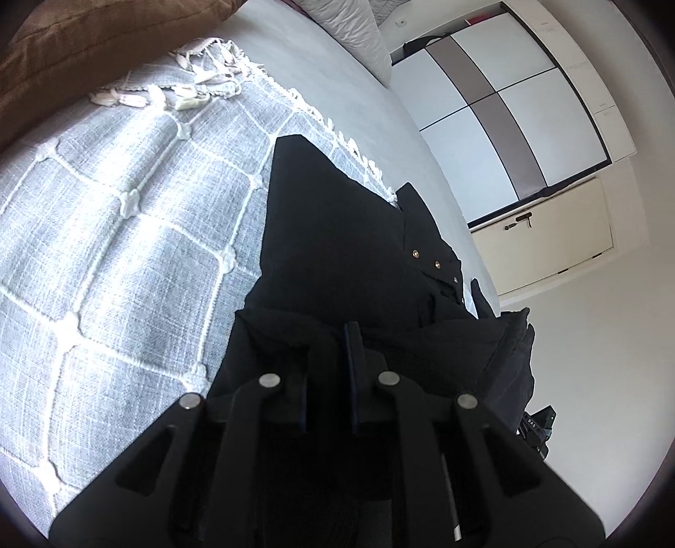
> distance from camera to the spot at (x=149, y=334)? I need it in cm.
9.0cm
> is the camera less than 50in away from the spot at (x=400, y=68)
no
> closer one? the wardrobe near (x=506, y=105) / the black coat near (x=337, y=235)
the black coat
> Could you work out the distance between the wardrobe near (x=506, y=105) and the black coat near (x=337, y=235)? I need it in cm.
220.9cm
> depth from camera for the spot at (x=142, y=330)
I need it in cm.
8.8cm
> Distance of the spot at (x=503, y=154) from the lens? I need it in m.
1.511m
